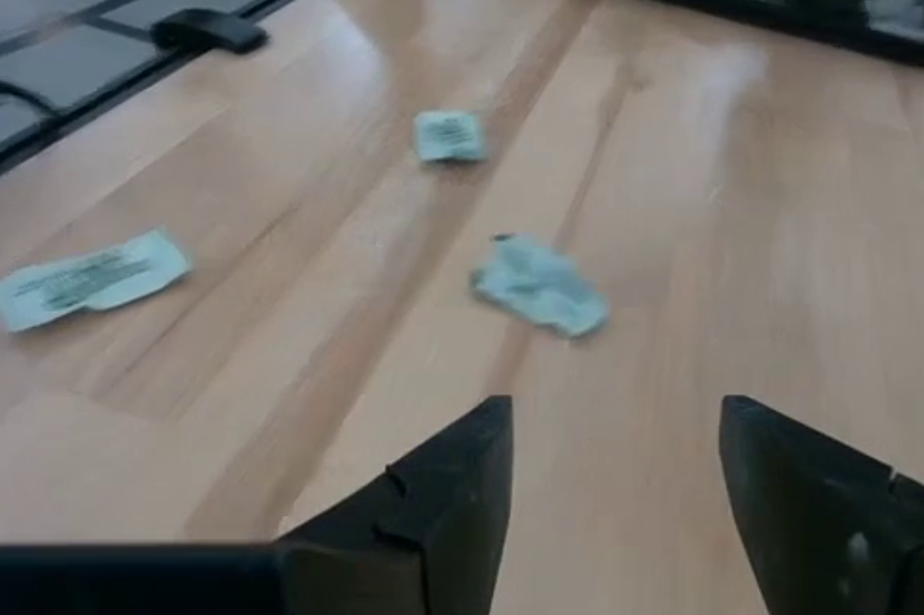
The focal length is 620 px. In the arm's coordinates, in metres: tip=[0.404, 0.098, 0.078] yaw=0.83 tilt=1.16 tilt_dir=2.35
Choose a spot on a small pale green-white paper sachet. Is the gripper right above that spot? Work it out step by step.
Small pale green-white paper sachet: at (93, 281)
Where the gripper would land: (554, 601)
Gap right in the image ≈ -0.168 m
Gap up in the image ≈ 0.097 m
Image right, in the arm's axes = (cos(yaw), sin(yaw)) = (cos(0.83), sin(0.83)) = (0.675, 0.738)
Image up, in the arm's axes = (-sin(yaw), cos(yaw)) = (-0.738, 0.675)
Move = gap right × image right + gap up × image up = -0.168 × (0.675, 0.738) + 0.097 × (-0.738, 0.675) = (-0.185, -0.059) m
Goal = tip + move = (0.404, 0.098) + (-0.185, -0.059) = (0.219, 0.039) m
Length of the move = √((-0.185)² + (-0.059)²) = 0.194 m
Lined up (within 0.02 m)? 0.194 ≥ 0.02, so no
